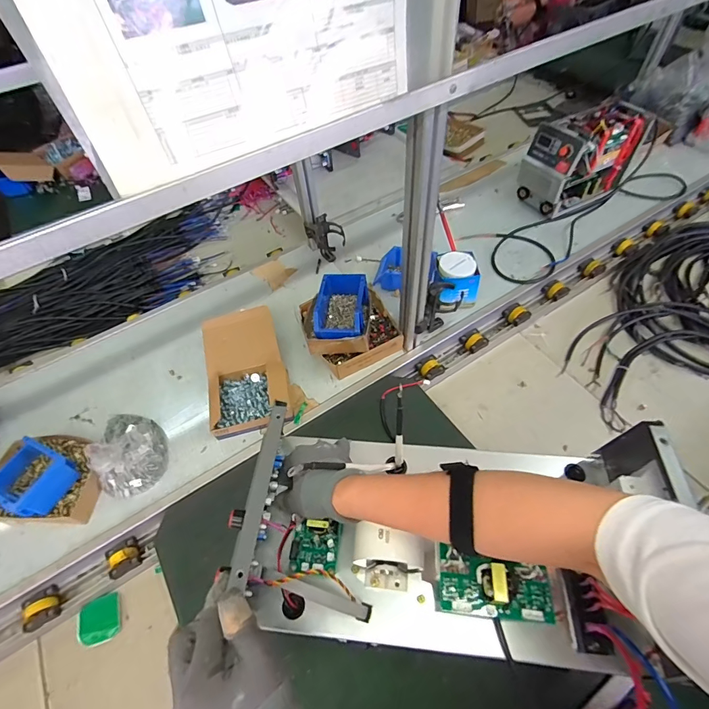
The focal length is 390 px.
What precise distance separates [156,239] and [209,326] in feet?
2.16

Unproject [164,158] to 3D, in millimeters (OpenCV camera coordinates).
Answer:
(-180, -186, 366)

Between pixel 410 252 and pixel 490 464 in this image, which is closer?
pixel 490 464

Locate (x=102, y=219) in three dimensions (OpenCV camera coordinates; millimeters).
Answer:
(-236, -127, 363)

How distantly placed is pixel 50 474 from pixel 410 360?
761 mm

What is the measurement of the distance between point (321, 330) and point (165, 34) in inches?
22.22

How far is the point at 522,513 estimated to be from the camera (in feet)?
0.99

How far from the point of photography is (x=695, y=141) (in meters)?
1.43

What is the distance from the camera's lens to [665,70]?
1.45 m

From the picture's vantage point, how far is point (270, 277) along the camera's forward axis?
1.10m

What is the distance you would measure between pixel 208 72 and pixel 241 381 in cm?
62.9

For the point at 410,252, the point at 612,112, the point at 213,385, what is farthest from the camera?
the point at 612,112

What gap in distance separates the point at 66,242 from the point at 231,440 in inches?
21.18

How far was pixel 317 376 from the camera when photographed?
2.957 ft

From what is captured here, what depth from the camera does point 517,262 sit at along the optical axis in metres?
1.09

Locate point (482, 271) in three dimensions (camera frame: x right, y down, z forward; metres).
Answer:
(0.353, -0.228, 1.065)

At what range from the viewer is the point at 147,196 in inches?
14.67

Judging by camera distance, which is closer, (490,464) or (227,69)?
(227,69)

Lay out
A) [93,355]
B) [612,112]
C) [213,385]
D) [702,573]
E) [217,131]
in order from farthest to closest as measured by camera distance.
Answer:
[612,112]
[93,355]
[213,385]
[217,131]
[702,573]

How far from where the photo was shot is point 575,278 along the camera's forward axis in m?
1.14

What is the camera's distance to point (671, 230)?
1247 mm

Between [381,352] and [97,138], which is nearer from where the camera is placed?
[97,138]

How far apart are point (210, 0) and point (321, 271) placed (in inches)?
30.60
